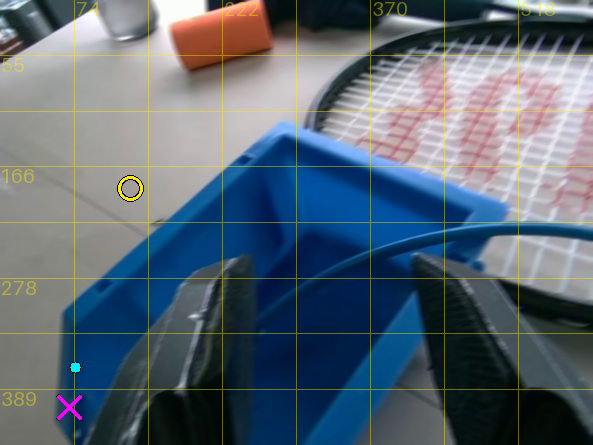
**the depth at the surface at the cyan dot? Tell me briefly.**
0.158 metres or so.

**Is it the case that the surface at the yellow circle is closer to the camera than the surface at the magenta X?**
No.

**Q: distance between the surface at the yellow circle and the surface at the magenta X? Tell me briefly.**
Looks like 0.215 metres.

